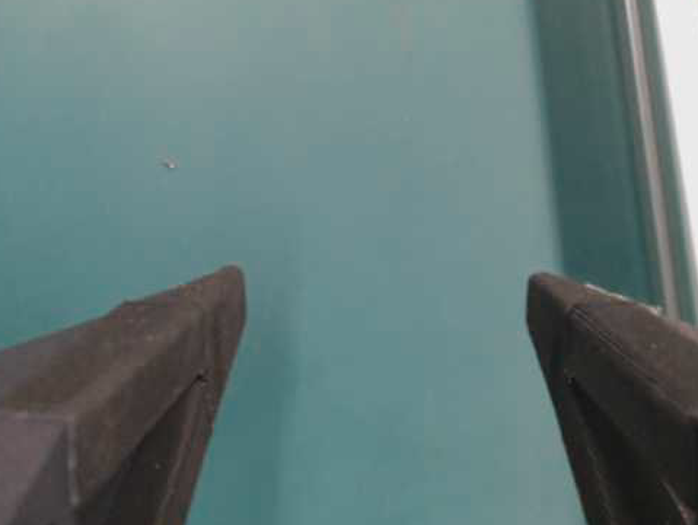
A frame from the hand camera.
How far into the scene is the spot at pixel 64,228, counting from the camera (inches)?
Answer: 9.3in
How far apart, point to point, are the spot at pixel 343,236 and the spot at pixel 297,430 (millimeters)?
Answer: 49mm
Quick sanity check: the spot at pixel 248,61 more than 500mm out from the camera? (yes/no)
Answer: no
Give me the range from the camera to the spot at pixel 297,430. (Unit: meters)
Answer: 0.224m
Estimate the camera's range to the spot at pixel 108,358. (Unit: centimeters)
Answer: 11.7cm
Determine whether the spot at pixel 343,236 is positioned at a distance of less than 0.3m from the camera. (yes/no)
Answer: yes
